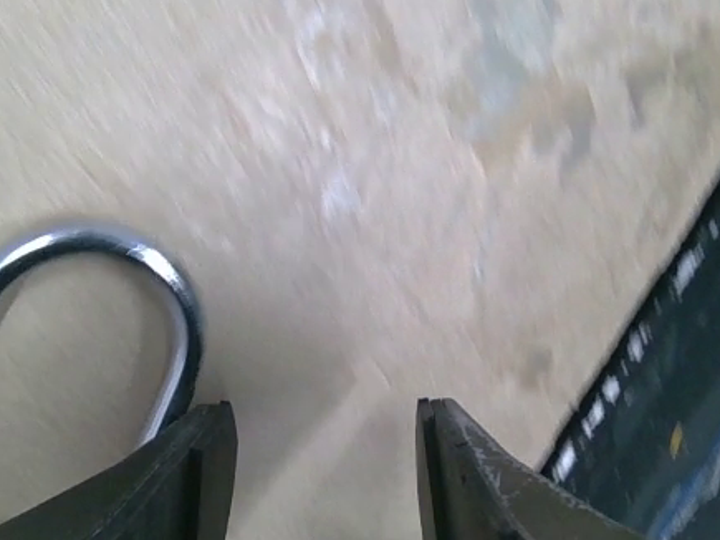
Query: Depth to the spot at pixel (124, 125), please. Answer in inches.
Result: 5.1 in
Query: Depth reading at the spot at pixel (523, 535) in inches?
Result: 3.0 in
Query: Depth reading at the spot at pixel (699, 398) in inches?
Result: 9.1 in
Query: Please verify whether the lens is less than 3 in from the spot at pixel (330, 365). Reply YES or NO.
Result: NO
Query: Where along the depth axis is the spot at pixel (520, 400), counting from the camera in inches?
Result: 7.7 in
